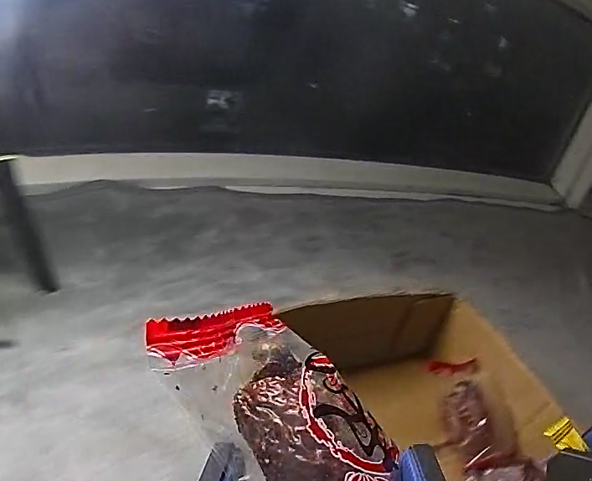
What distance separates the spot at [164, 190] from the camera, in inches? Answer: 19.0
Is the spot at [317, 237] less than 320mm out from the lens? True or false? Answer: false
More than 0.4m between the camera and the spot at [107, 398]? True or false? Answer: false
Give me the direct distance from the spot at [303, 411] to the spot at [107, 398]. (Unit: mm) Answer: 212
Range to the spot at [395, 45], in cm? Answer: 54.0
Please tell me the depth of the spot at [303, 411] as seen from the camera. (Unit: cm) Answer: 10.6
